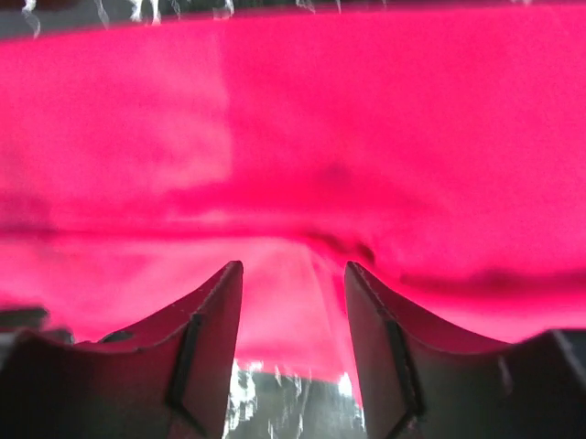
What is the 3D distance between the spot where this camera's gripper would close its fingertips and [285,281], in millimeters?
50

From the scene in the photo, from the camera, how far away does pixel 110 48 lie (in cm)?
15.7

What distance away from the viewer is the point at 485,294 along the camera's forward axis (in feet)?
0.548

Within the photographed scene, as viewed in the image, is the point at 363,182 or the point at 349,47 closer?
the point at 349,47

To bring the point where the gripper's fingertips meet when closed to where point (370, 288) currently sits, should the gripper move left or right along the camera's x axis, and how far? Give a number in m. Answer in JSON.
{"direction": "right", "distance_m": 0.025}

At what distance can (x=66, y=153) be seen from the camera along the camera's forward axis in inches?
7.44

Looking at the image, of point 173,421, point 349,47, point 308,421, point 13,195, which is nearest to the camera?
point 173,421

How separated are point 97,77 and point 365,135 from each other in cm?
12.5

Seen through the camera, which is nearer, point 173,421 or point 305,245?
point 173,421

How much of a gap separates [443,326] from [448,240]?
87 millimetres

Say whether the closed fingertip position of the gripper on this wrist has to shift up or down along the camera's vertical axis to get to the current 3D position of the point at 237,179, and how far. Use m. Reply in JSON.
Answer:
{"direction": "up", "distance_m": 0.040}

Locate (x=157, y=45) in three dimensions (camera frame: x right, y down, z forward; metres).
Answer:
(-0.059, -0.076, 0.151)

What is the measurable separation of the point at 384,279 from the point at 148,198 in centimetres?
13.0

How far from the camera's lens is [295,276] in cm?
19.4

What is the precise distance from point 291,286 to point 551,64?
148 mm

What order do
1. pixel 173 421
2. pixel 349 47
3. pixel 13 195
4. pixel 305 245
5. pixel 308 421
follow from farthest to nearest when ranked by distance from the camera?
pixel 308 421 → pixel 13 195 → pixel 305 245 → pixel 349 47 → pixel 173 421

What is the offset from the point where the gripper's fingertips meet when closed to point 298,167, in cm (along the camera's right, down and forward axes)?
(0.3, -4.4, 1.1)

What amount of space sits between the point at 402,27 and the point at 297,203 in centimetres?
8.3

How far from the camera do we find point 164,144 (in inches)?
6.77

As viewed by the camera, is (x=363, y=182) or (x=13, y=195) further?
(x=13, y=195)

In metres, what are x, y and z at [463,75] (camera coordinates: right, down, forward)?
(0.058, -0.052, 0.124)

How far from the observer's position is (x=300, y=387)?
25.2 centimetres

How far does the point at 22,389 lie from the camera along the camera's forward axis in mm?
36

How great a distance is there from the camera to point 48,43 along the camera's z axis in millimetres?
164

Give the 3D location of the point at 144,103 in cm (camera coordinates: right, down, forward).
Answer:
(-7.0, -5.5, 16.4)

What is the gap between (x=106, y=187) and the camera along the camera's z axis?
195mm

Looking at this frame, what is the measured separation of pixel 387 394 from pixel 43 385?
0.231 feet
